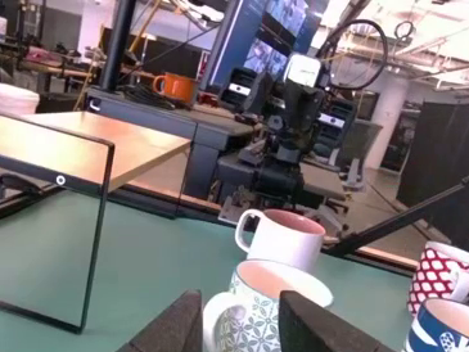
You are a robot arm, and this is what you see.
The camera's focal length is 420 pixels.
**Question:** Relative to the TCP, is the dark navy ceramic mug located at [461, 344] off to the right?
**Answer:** yes

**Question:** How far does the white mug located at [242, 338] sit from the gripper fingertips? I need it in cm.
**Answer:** 23.0

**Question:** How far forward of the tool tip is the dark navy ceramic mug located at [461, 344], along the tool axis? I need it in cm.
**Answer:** 18.9

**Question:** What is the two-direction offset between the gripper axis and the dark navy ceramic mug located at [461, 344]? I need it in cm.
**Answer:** right 19.9 and down 14.3

